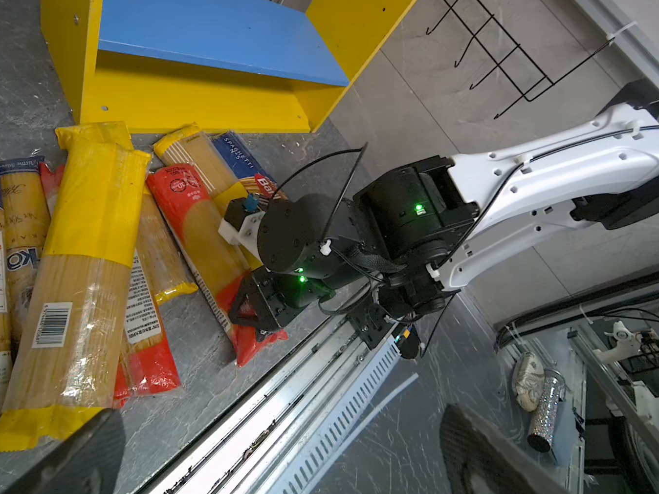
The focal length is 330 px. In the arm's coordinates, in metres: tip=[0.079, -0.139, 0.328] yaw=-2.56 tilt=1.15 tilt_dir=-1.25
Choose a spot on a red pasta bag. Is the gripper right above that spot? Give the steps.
Red pasta bag: at (194, 214)
Where the gripper would land: (119, 470)
Offset right in the image ≈ 0.017 m
Offset up in the image ≈ 0.271 m
Image right, in the arm's axes = (cos(yaw), sin(yaw)) = (cos(-2.56), sin(-2.56)) = (-0.836, -0.549)
Image up, in the arm's axes = (-sin(yaw), cos(yaw)) = (0.549, -0.836)
Move = offset right · image right + offset up · image up = 0.017 · (-0.836, -0.549) + 0.271 · (0.549, -0.836) = (0.135, -0.236) m
New position = tip + move = (0.079, -0.139) + (0.135, -0.236) = (0.214, -0.375) m
Length of the move = √(0.135² + (-0.236)²) = 0.272 m
Lined up (within 0.02 m)? 0.272 ≥ 0.02, so no
